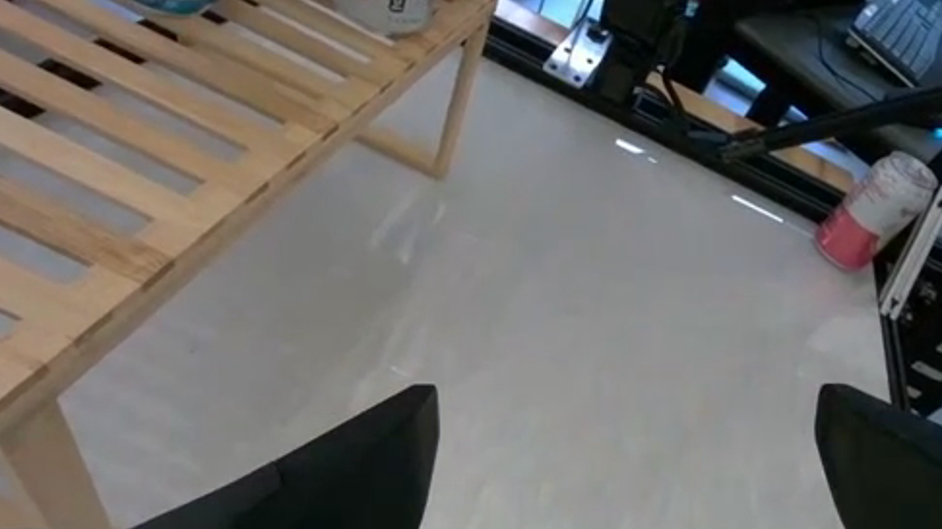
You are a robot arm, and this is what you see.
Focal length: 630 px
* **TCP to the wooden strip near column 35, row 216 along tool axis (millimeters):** 104
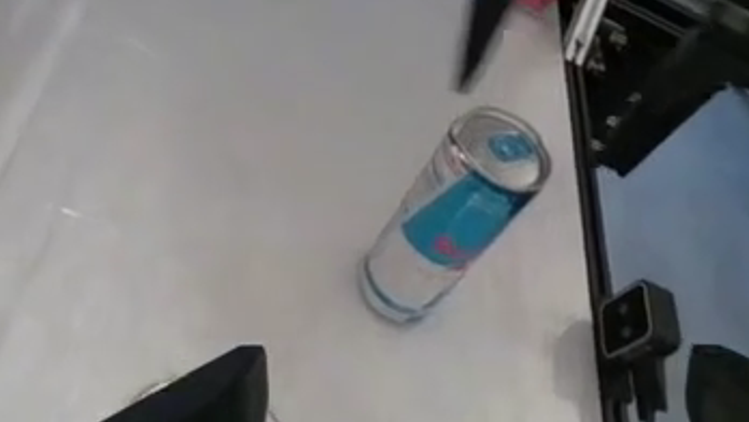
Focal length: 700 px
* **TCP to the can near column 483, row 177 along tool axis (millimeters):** 215
